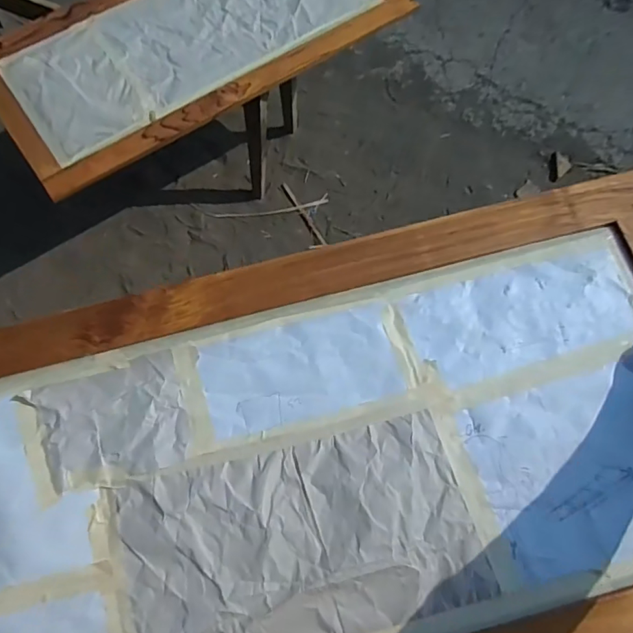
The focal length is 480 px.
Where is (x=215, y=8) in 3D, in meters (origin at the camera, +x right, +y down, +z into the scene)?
(-0.254, -0.749, 1.237)

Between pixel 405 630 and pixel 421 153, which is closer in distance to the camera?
pixel 405 630

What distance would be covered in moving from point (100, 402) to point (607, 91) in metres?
2.097

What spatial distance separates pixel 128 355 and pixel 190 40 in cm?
99.1

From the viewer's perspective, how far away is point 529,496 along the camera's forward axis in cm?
49.2

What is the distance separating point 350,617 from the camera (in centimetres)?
44.3

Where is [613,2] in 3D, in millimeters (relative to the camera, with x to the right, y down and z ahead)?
(1023, -1085, 1930)

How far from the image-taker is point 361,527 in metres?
0.464

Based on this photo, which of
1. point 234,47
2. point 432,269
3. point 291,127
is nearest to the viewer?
point 432,269

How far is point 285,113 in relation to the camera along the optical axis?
62.45 inches

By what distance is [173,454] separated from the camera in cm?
47.7

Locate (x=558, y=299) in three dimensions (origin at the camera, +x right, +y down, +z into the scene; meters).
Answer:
(0.260, -0.015, 0.565)

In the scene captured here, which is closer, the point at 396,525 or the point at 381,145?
the point at 396,525

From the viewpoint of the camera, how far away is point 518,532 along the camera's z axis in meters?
0.480

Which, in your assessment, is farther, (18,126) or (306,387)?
(18,126)

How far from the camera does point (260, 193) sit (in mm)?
1523

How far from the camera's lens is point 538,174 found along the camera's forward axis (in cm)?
176.3

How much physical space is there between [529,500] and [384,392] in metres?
0.174

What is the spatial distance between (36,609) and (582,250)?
27.32 inches

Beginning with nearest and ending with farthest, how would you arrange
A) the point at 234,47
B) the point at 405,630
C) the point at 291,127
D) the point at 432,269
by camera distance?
the point at 405,630
the point at 432,269
the point at 234,47
the point at 291,127

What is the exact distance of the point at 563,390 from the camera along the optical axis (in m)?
0.535

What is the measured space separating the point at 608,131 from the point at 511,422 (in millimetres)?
1645

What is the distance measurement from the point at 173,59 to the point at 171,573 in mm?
1146
